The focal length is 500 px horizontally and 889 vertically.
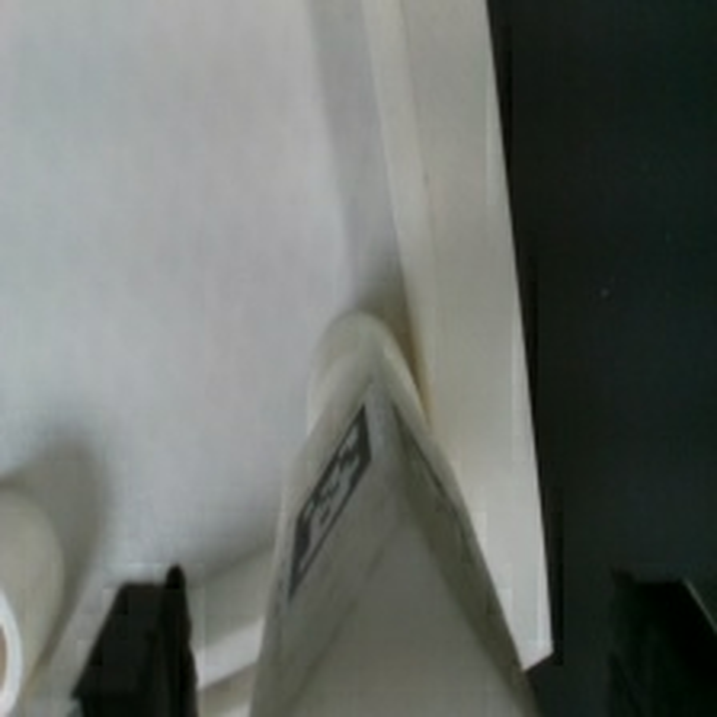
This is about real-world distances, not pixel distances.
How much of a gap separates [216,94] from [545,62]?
0.102 meters

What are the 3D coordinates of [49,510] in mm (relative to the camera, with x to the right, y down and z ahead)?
(-100, 28, 162)

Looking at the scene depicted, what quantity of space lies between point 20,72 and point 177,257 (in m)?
0.052

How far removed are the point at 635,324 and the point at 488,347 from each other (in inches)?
2.65

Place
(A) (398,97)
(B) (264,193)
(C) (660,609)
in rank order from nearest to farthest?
(C) (660,609)
(A) (398,97)
(B) (264,193)

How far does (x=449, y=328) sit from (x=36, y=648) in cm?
13.3

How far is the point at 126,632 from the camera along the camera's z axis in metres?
0.074

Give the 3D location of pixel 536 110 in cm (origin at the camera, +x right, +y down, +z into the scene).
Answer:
(5.5, -4.3, 16.1)

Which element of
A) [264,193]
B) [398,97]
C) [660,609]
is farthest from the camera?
[264,193]

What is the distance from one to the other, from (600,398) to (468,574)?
0.113 m

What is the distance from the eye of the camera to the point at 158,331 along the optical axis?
0.518 feet

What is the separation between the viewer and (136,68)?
14.8cm

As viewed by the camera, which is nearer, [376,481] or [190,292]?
[376,481]

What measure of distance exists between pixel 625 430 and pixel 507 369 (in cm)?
6.5

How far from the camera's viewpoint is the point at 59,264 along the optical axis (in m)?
0.153

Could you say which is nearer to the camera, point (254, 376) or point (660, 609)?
point (660, 609)

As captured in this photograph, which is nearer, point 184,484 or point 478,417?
point 478,417

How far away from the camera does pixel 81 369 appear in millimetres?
157

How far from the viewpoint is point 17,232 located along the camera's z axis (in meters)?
0.151

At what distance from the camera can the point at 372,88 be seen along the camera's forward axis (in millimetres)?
154

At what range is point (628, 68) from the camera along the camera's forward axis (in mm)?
162

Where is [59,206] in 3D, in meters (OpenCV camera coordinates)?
(-0.091, -0.025, 0.151)

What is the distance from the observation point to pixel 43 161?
0.149 metres
